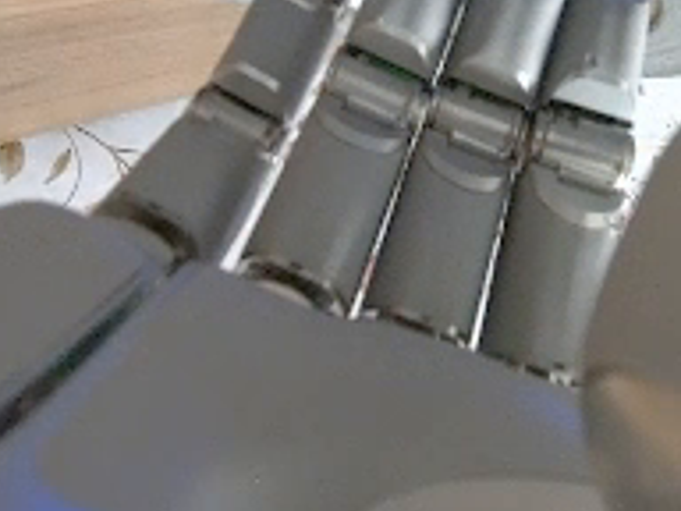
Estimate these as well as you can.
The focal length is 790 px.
Of the two, the surface at (40, 69) and the surface at (182, 204), the farther is the surface at (40, 69).
The range from the camera to the surface at (292, 253) is 4.1 inches.
The surface at (30, 83) has a depth from the camera of 17.5 inches.
For the surface at (164, 33) versus the surface at (349, 175), the deeper object is the surface at (164, 33).
The surface at (267, 143) sits 4.4 inches from the camera.
Straight-line distance, the surface at (267, 143) to the surface at (182, 204): 0.6 inches.
